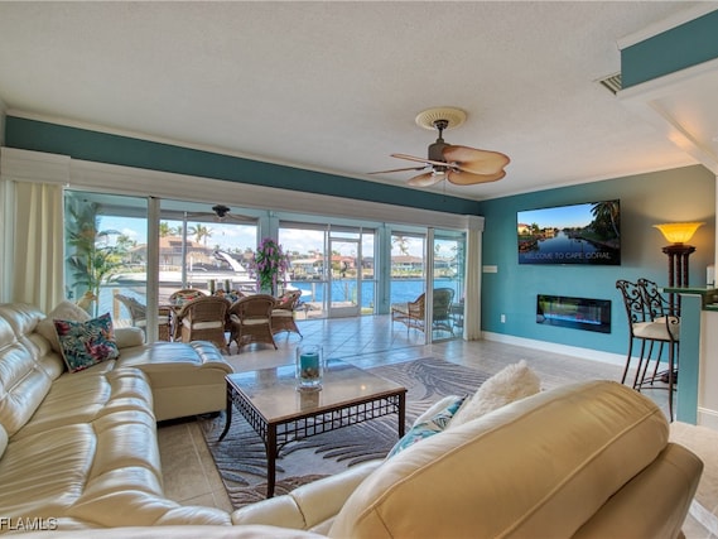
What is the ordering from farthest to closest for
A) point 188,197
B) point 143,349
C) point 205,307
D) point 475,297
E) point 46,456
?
1. point 475,297
2. point 205,307
3. point 188,197
4. point 143,349
5. point 46,456

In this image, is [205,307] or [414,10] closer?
[414,10]

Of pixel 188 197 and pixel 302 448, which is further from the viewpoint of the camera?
pixel 188 197

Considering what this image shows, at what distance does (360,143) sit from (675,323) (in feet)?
11.1

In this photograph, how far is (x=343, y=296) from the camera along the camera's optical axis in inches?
343

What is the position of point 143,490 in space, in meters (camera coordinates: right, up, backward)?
(-0.72, -0.74, -1.21)

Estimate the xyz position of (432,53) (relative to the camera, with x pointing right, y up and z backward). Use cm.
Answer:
(42, 123, -199)

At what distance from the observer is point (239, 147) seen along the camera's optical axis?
12.5 ft

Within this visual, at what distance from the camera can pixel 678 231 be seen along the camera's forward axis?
3541mm

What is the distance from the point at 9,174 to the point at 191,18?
2.29 metres

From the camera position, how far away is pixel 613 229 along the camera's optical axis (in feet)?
14.1

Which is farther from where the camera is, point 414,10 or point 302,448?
point 302,448

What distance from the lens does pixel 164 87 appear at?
2.54 meters

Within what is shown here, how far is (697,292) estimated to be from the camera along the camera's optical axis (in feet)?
7.70

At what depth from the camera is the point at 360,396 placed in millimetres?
2150

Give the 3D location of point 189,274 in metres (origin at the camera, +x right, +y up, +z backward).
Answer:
(-3.43, -0.10, -7.32)

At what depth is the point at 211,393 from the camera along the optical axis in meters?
2.83

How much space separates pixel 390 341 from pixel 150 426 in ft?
14.3

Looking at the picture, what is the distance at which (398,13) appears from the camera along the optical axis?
1673mm

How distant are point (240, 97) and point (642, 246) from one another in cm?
476

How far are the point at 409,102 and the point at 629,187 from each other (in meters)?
3.50

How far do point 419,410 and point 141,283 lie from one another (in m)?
3.03

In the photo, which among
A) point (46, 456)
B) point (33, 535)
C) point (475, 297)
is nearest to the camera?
point (33, 535)
